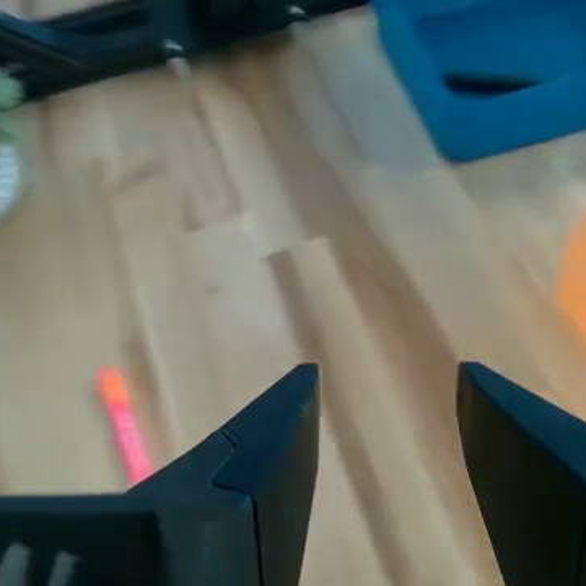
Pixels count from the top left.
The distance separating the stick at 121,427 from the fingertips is 0.255 m.
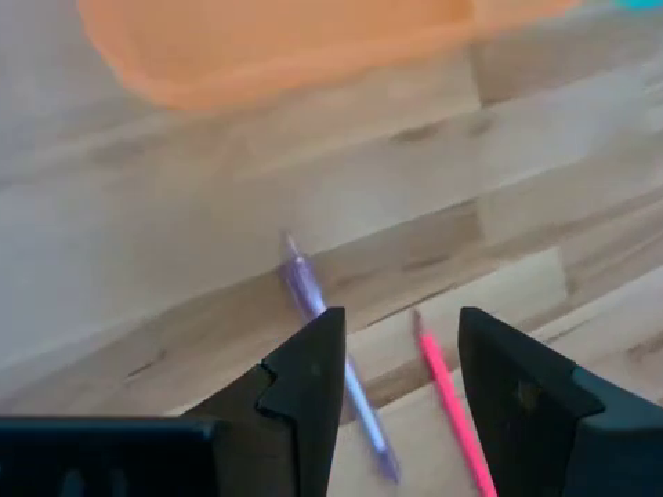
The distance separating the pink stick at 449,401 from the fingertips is 0.156 m.
